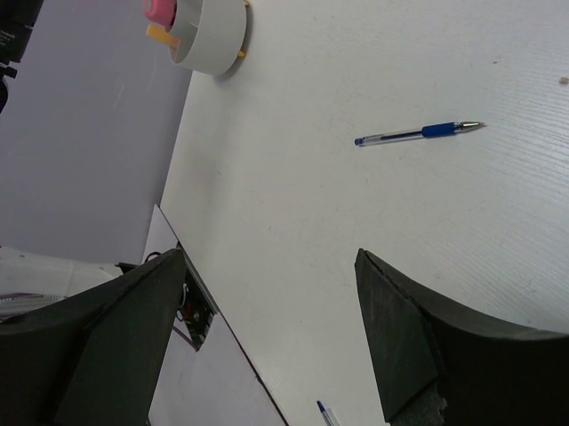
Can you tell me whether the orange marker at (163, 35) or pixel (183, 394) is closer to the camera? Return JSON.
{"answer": "orange marker at (163, 35)"}
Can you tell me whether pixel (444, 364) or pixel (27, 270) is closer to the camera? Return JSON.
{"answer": "pixel (444, 364)"}
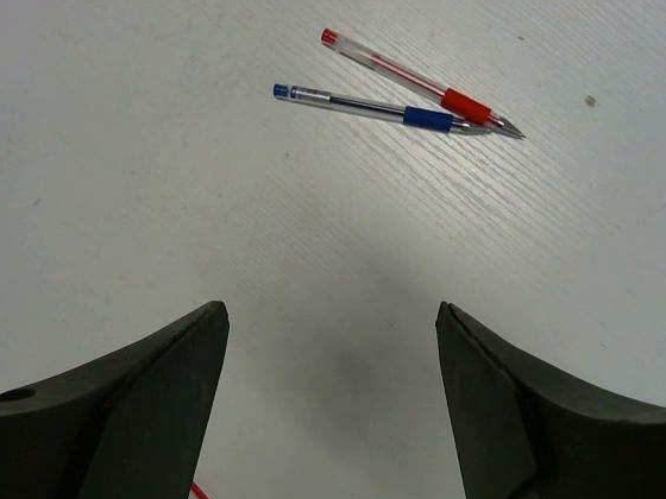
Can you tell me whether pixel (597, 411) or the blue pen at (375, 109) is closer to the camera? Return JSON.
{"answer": "pixel (597, 411)"}
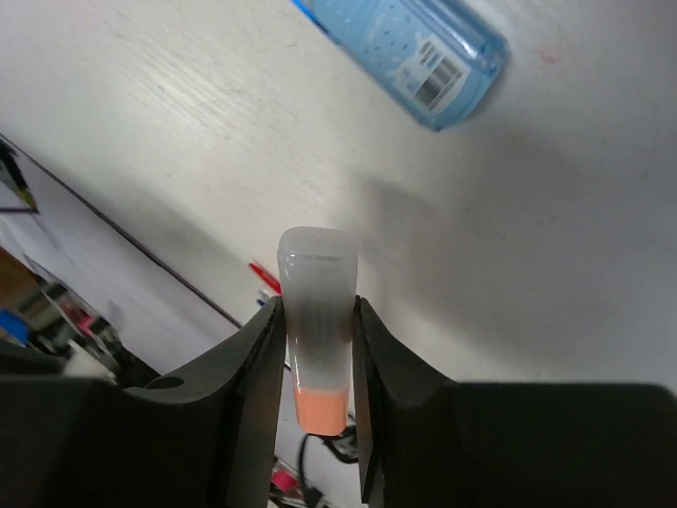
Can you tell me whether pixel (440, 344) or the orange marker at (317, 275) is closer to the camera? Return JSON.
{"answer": "orange marker at (317, 275)"}
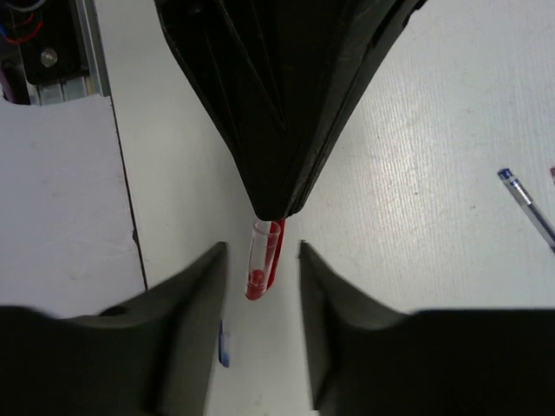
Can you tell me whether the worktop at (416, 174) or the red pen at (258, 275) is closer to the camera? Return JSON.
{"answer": "red pen"}
